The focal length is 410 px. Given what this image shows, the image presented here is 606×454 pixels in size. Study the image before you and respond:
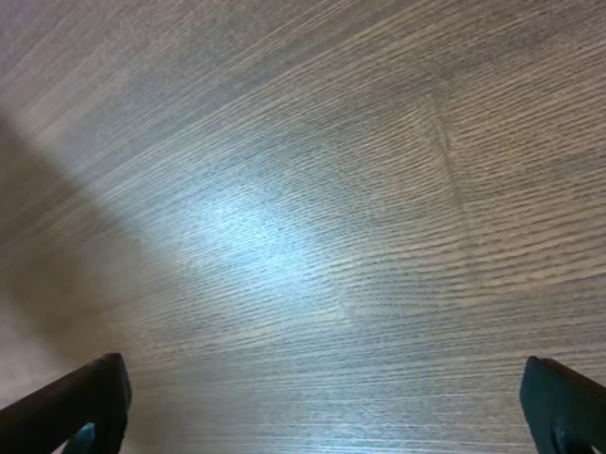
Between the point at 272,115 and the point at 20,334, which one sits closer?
the point at 272,115

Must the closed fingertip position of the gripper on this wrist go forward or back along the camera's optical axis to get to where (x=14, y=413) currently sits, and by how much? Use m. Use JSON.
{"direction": "back", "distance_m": 0.027}

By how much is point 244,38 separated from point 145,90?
0.09 metres

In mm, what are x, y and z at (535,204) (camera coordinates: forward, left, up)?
(172, -103, 10)

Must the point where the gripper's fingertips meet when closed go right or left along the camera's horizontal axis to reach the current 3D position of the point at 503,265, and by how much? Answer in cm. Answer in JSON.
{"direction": "right", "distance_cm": 8.5}

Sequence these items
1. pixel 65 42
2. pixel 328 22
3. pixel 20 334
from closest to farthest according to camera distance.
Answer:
pixel 328 22 → pixel 65 42 → pixel 20 334

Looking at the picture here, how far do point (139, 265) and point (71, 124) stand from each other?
0.13m

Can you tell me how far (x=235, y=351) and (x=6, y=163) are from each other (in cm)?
30.6

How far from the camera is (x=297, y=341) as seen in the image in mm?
246

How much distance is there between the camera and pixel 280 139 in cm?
24.0

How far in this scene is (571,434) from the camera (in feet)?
0.25

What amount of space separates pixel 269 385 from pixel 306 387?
0.03 meters

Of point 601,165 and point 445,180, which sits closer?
point 601,165

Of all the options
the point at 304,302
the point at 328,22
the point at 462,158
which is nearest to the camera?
the point at 462,158

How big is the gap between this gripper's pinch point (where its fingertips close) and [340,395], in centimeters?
15.3

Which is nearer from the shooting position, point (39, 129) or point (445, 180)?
point (445, 180)

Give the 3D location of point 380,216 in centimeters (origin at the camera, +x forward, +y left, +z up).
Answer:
(21.1, -4.1, 0.6)

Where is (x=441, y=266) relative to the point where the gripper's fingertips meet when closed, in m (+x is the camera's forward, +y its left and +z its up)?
(0.102, -0.061, 0.015)

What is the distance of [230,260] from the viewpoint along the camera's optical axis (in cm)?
26.8

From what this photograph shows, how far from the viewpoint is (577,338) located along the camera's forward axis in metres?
0.17

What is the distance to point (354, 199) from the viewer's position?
0.716 feet

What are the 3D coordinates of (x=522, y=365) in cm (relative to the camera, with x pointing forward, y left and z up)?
(18.0, -10.1, -6.4)

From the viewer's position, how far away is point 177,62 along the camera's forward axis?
27.8 cm

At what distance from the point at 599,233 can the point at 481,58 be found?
0.301ft

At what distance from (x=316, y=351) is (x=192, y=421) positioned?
0.414 ft

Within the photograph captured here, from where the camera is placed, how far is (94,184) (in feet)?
1.11

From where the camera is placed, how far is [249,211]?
0.842 ft
